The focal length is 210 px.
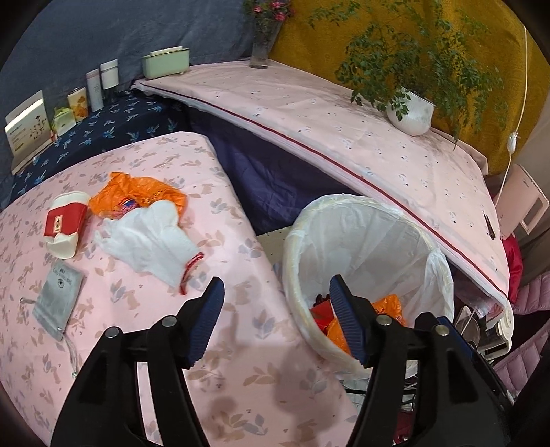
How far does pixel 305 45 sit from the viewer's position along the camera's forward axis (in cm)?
77.5

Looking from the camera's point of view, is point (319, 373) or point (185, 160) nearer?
point (319, 373)

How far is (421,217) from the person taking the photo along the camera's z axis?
0.284 metres

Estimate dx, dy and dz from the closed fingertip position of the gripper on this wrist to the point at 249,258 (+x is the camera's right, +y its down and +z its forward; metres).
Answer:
(-0.028, 0.003, 0.096)

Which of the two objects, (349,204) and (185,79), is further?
(185,79)

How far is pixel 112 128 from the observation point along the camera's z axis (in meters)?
0.451

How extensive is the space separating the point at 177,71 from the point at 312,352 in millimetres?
975

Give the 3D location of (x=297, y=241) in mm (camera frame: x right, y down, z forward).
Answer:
(25, 20, 235)

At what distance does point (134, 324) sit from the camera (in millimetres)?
159

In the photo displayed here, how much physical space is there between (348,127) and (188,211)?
401 millimetres

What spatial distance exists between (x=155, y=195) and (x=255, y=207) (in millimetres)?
553

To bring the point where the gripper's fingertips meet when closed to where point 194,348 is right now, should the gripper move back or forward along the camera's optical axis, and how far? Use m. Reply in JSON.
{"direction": "back", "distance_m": 0.061}

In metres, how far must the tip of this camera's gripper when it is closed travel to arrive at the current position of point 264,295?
0.081

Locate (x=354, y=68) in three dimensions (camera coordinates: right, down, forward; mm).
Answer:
(244, -479, 492)

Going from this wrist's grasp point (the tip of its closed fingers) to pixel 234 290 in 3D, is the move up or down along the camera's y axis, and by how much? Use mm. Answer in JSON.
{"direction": "down", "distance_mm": 33}

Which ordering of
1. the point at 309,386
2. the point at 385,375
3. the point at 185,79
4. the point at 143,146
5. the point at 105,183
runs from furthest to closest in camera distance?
the point at 185,79
the point at 143,146
the point at 105,183
the point at 309,386
the point at 385,375

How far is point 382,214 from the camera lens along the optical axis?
30.8 cm

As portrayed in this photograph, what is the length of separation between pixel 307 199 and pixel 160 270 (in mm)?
523

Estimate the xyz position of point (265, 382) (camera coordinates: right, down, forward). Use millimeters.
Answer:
(-9, 142, 149)

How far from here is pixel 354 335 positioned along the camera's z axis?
7.8cm

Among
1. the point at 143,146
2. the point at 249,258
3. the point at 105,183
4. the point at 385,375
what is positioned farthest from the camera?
the point at 143,146

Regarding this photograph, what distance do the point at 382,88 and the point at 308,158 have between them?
0.408 meters

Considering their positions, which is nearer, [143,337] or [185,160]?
[143,337]

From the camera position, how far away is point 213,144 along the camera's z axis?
0.722 metres

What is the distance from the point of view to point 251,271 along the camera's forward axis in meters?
0.217

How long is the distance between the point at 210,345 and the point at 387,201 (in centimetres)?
31.7

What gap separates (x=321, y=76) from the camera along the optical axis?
0.866 meters
